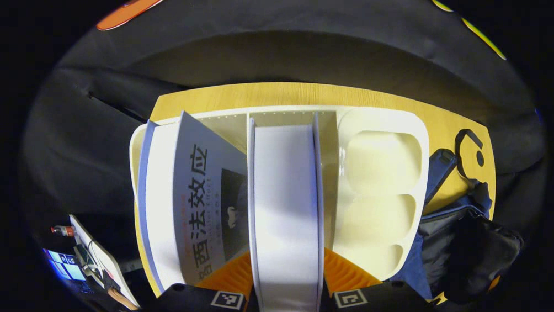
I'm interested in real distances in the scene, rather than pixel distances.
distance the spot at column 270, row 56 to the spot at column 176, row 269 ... 13.7 inches.
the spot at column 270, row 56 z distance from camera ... 10.6 inches.
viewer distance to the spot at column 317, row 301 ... 2.6 inches.
